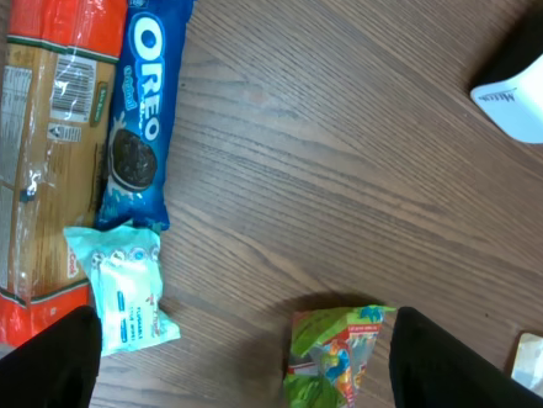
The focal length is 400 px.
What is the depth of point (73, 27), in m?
0.265
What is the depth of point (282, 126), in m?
0.357
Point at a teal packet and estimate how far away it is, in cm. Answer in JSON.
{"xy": [117, 254], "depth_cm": 30.4}
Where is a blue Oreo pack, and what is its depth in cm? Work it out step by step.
Location: (160, 1)
Endpoints: (112, 100), (173, 107)
Apparent size = √((173 − 112)² + (107 − 100)²) = 61 px
Real size ≈ 4.6 cm
Depth = focal length × real size ÷ apparent size = 400 × 4.6 ÷ 61 = 30.2 cm
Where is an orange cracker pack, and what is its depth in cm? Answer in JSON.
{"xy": [68, 20], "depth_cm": 26.4}
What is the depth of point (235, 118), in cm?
34.8
